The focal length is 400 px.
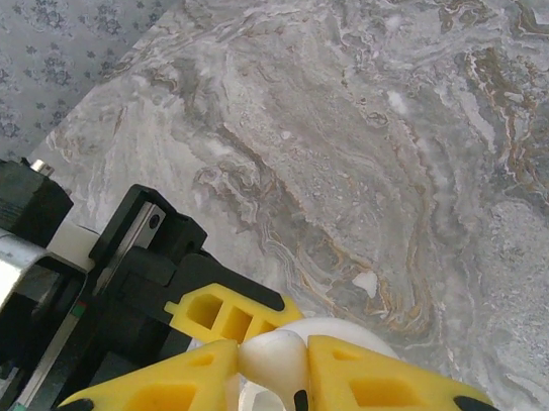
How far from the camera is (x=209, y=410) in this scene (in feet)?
0.20

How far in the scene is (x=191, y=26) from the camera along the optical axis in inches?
22.81

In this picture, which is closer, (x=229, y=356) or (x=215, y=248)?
(x=229, y=356)

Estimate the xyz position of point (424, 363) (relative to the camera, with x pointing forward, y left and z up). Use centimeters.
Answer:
(27.6, -10.5, -11.1)

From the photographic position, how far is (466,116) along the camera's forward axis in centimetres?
34.8

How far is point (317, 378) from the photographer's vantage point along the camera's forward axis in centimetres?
7.4

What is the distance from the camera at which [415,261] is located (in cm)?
31.0

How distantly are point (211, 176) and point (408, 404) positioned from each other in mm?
380

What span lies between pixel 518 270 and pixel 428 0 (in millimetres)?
304

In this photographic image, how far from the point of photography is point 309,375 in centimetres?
8.7

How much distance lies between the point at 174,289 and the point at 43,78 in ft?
2.03

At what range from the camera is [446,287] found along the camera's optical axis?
293 millimetres

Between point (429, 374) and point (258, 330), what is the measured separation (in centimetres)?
7.0

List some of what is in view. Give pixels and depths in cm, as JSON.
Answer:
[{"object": "white earbud", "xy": [288, 362], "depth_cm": 8.5}, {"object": "white fleck", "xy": [366, 284], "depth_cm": 31.6}]

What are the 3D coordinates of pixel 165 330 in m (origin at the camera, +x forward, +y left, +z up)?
(0.152, 0.042, -0.049)

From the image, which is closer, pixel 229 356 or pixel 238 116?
pixel 229 356

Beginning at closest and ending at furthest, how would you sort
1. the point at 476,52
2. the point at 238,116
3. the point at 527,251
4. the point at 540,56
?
1. the point at 527,251
2. the point at 540,56
3. the point at 476,52
4. the point at 238,116

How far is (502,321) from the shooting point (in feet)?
0.88
